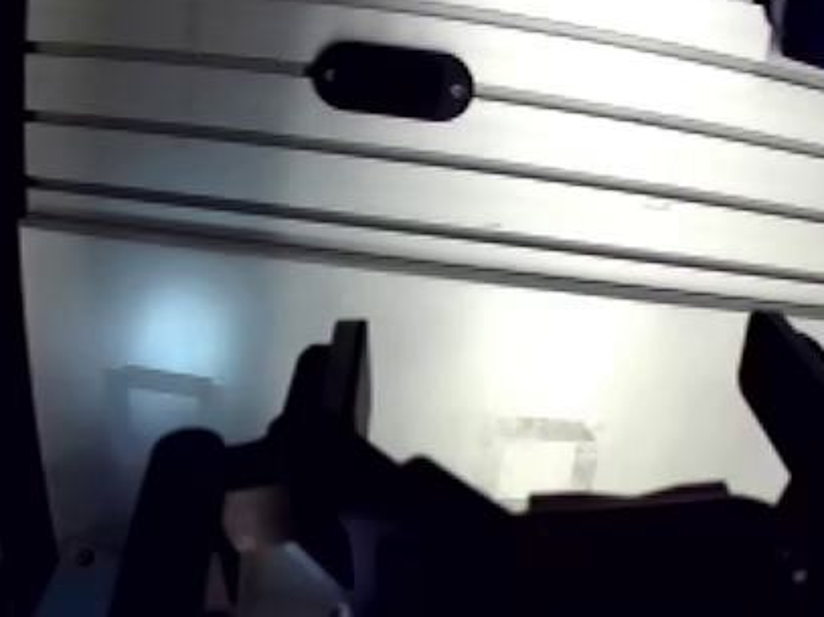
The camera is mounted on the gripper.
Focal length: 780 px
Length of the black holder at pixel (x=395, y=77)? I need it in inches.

around 4.4 in

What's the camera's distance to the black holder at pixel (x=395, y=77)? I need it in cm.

around 48.4 cm

